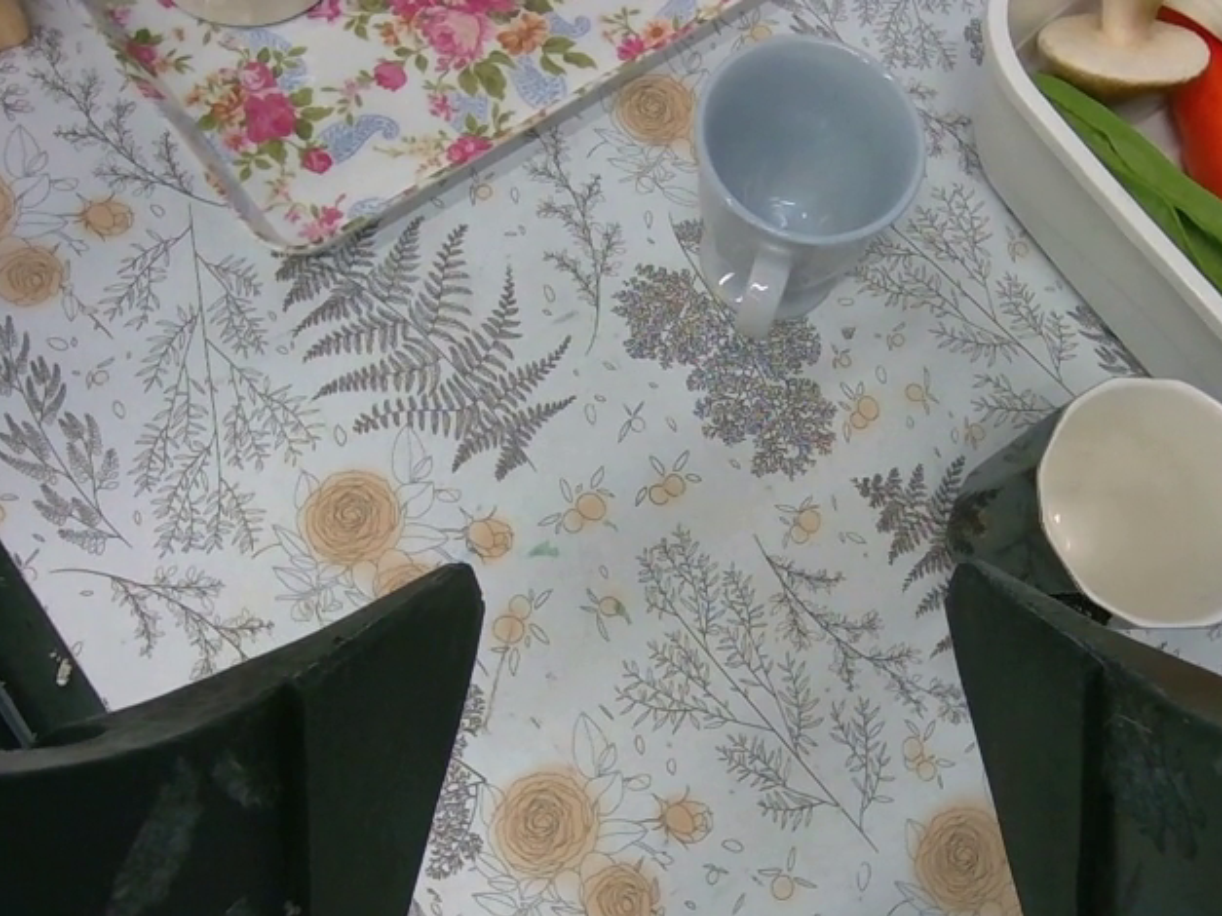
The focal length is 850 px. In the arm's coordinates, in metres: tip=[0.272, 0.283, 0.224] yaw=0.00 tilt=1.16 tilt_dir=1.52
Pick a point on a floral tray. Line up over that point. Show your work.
Floral tray: pixel (340, 106)
Spot straight below the gripper: (662, 661)
Gap right in the picture ≈ -0.154 m
Gap up in the picture ≈ 0.248 m
Picture right, in the arm's axes = (cos(yaw), sin(yaw)) = (cos(0.00), sin(0.00)) = (1.000, 0.000)
Picture up, in the arm's axes = (-sin(yaw), cos(yaw)) = (0.000, 1.000)
Move = gap right * picture right + gap up * picture up = -0.154 * (1.000, 0.000) + 0.248 * (0.000, 1.000) = (-0.154, 0.248) m
New position = tip + move = (0.272, 0.283) + (-0.154, 0.248) = (0.118, 0.531) m
Distance to move = sqrt((-0.154)^2 + 0.248^2) = 0.292 m
Lined up already (within 0.02 m)? 0.292 >= 0.02, so no
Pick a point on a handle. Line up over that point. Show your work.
Handle: pixel (768, 271)
Spot straight below the gripper: (662, 661)
Gap right in the picture ≈ 0.032 m
Gap up in the picture ≈ 0.132 m
Picture right, in the arm's axes = (cos(yaw), sin(yaw)) = (cos(0.00), sin(0.00)) = (1.000, 0.000)
Picture up, in the arm's axes = (-sin(yaw), cos(yaw)) = (0.000, 1.000)
Move = gap right * picture right + gap up * picture up = 0.032 * (1.000, 0.000) + 0.132 * (0.000, 1.000) = (0.032, 0.132) m
New position = tip + move = (0.272, 0.283) + (0.032, 0.132) = (0.304, 0.415) m
Distance to move = sqrt(0.032^2 + 0.132^2) = 0.136 m
Lined up already (within 0.02 m)? 0.136 >= 0.02, so no
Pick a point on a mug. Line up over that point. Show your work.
Mug: pixel (809, 125)
Spot straight below the gripper: (662, 661)
Gap right in the picture ≈ 0.053 m
Gap up in the picture ≈ 0.207 m
Picture right, in the arm's axes = (cos(yaw), sin(yaw)) = (cos(0.00), sin(0.00)) = (1.000, 0.000)
Picture up, in the arm's axes = (-sin(yaw), cos(yaw)) = (0.000, 1.000)
Move = gap right * picture right + gap up * picture up = 0.053 * (1.000, 0.000) + 0.207 * (0.000, 1.000) = (0.053, 0.207) m
New position = tip + move = (0.272, 0.283) + (0.053, 0.207) = (0.325, 0.490) m
Distance to move = sqrt(0.053^2 + 0.207^2) = 0.214 m
Lined up already (within 0.02 m)? 0.214 >= 0.02, so no
